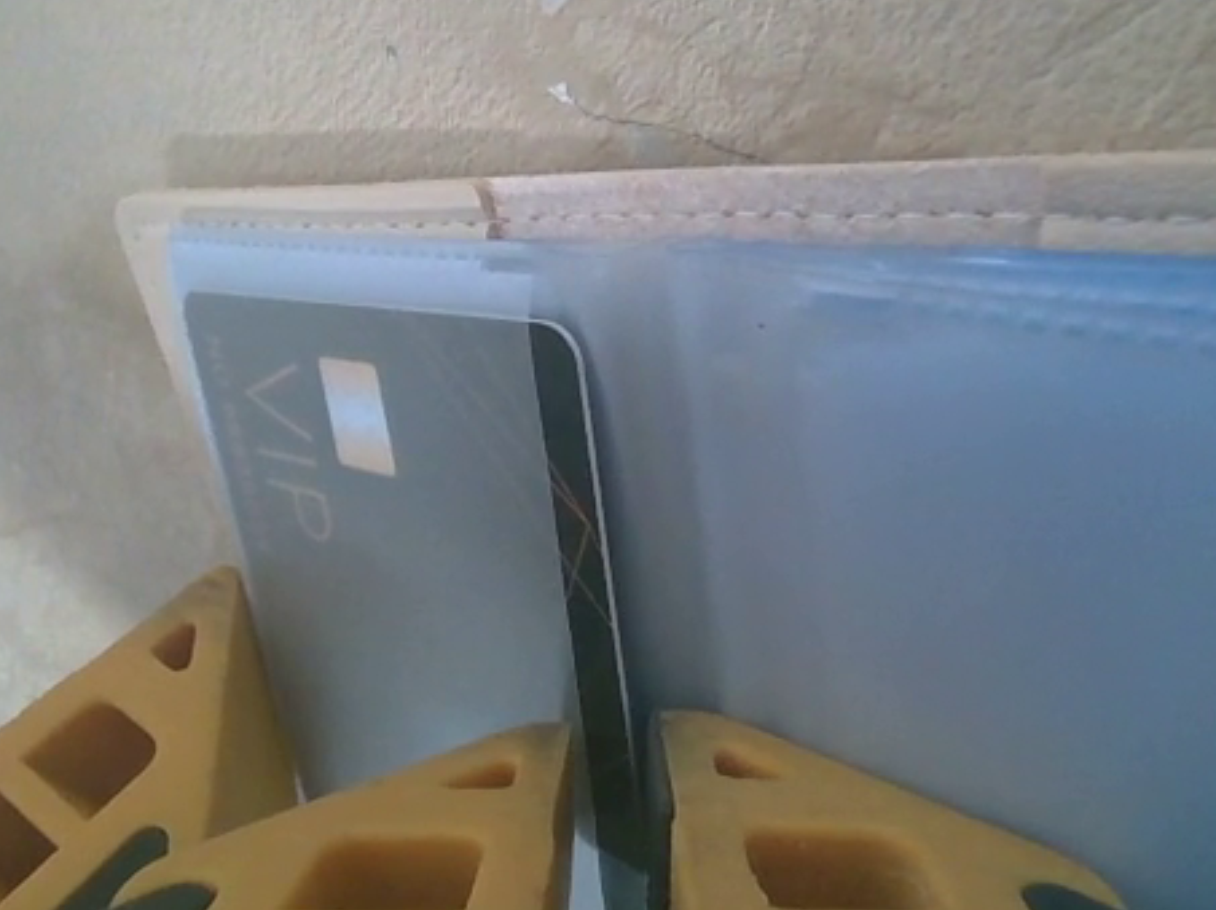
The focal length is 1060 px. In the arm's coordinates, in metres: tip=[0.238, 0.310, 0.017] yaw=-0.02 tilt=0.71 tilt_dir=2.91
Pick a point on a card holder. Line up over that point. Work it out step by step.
Card holder: pixel (1048, 551)
Going straight down, the gripper lands at: (618, 764)
Error right in the image ≈ 0.033 m
Error up in the image ≈ 0.032 m
Image right, in the arm's axes = (cos(yaw), sin(yaw)) = (cos(-0.02), sin(-0.02)) = (1.000, -0.020)
Image up, in the arm's axes = (-sin(yaw), cos(yaw)) = (0.020, 1.000)
Move = error right × image right + error up × image up = 0.033 × (1.000, -0.020) + 0.032 × (0.020, 1.000) = (0.034, 0.031) m
New position = tip + move = (0.238, 0.310) + (0.034, 0.031) = (0.272, 0.341) m
Distance to move = √(0.034² + 0.031²) = 0.046 m
Already lined up (within 0.02 m)? 0.046 ≥ 0.02, so no
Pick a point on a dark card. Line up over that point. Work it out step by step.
Dark card: pixel (586, 551)
Going straight down, the gripper lands at: (618, 764)
Error right in the image ≈ -0.002 m
Error up in the image ≈ 0.021 m
Image right, in the arm's axes = (cos(yaw), sin(yaw)) = (cos(-0.02), sin(-0.02)) = (1.000, -0.020)
Image up, in the arm's axes = (-sin(yaw), cos(yaw)) = (0.020, 1.000)
Move = error right × image right + error up × image up = -0.002 × (1.000, -0.020) + 0.021 × (0.020, 1.000) = (-0.002, 0.021) m
New position = tip + move = (0.238, 0.310) + (-0.002, 0.021) = (0.236, 0.331) m
Distance to move = √((-0.002)² + 0.021²) = 0.021 m
Already lined up (within 0.02 m)? 0.021 ≥ 0.02, so no
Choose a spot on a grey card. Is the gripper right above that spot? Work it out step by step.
Grey card: pixel (390, 551)
Going straight down, the gripper lands at: (618, 764)
Error right in the image ≈ -0.025 m
Error up in the image ≈ 0.013 m
Image right, in the arm's axes = (cos(yaw), sin(yaw)) = (cos(-0.02), sin(-0.02)) = (1.000, -0.020)
Image up, in the arm's axes = (-sin(yaw), cos(yaw)) = (0.020, 1.000)
Move = error right × image right + error up × image up = -0.025 × (1.000, -0.020) + 0.013 × (0.020, 1.000) = (-0.025, 0.013) m
New position = tip + move = (0.238, 0.310) + (-0.025, 0.013) = (0.213, 0.323) m
Distance to move = √((-0.025)² + 0.013²) = 0.028 m
Lined up (within 0.02 m)? 0.028 ≥ 0.02, so no
